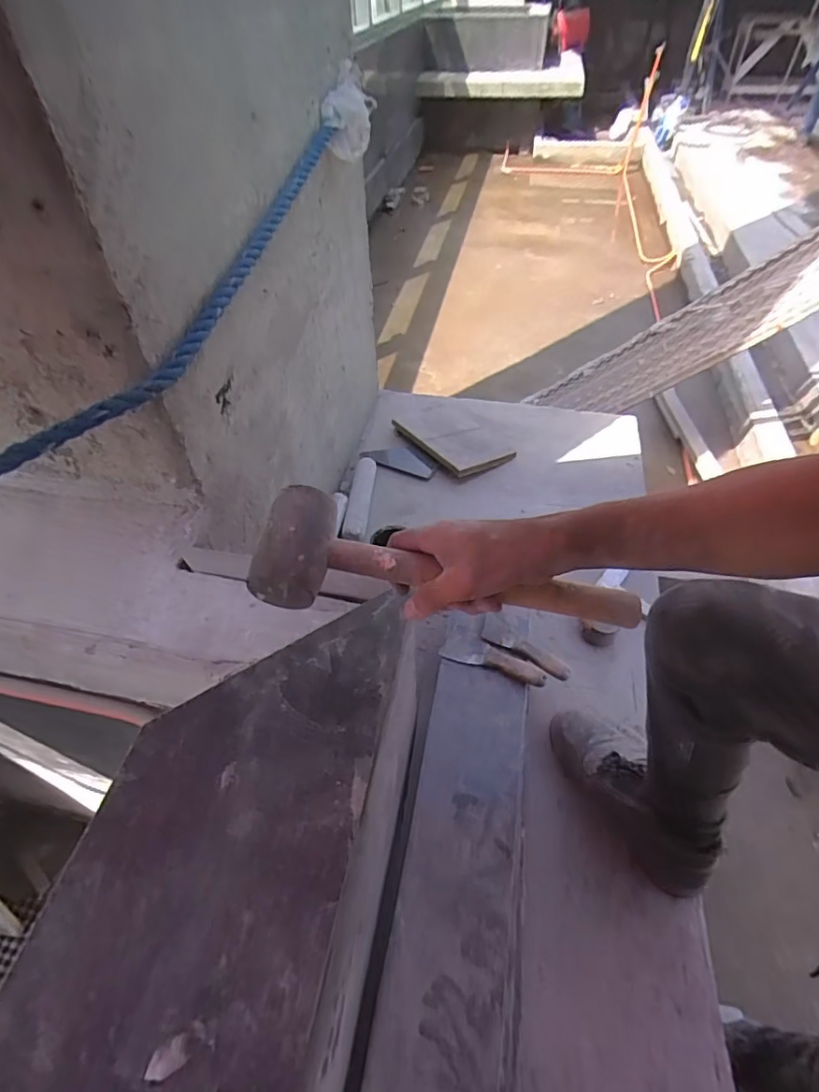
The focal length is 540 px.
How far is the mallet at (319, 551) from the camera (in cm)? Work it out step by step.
Edges: (272, 504), (639, 625)
Real size ≈ 33.5 cm
Size in the image = √((639 - 272)² + (625 - 504)²) = 386 px
Distance from the camera = focal length × real size / size in the image = 540 × 33.5 / 386 = 46.9 cm
